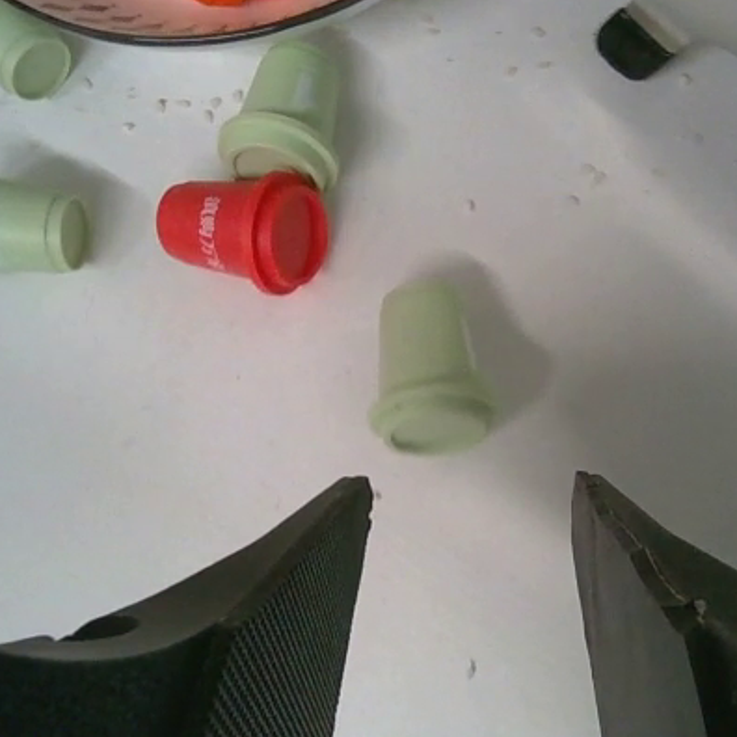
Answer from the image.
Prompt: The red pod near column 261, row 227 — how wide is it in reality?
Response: 2.7 cm

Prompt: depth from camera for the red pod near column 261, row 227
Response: 20.4 cm

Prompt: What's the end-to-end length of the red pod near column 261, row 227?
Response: 5.0 cm

